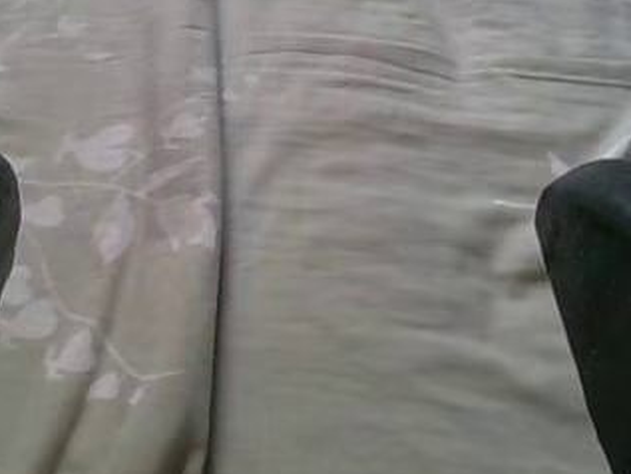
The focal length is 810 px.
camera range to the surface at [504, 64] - 19.3 inches
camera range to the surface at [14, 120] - 16.7 inches
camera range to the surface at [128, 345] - 14.0 inches
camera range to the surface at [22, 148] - 16.3 inches
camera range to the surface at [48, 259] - 14.9 inches
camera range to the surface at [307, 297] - 15.2 inches
